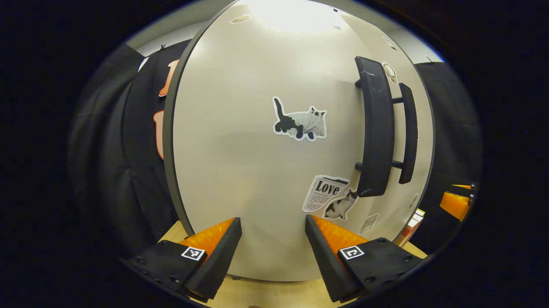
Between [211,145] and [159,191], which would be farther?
[159,191]

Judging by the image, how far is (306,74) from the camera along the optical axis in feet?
0.419

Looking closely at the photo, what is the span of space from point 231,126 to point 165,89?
2.454 ft

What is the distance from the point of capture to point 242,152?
0.470 feet

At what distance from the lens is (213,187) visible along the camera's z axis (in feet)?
0.494

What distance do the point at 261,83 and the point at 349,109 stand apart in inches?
4.10

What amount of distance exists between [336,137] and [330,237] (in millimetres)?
115

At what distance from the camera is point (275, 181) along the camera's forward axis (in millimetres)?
148

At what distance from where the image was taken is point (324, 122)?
0.137 m

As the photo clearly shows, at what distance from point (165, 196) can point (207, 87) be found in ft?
2.842

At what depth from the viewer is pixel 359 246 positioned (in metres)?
0.059

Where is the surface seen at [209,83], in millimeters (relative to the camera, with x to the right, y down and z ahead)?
(-76, -95, 131)

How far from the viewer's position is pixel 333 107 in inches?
5.26

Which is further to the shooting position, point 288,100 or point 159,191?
point 159,191

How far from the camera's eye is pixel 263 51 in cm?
12.4

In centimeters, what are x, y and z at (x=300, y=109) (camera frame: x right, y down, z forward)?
(2.7, -5.3, 13.5)

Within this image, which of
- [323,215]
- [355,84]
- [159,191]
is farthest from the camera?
[159,191]
